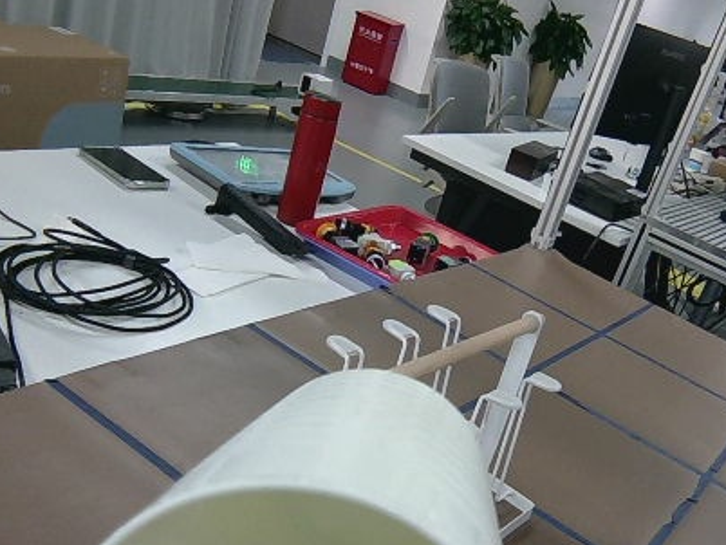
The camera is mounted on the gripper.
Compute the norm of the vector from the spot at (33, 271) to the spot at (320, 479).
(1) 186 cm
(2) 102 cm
2
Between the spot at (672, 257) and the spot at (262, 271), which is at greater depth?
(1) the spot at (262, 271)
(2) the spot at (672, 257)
2
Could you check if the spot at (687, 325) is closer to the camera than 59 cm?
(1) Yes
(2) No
2
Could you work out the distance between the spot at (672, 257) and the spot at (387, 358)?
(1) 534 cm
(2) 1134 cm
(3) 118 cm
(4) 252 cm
3
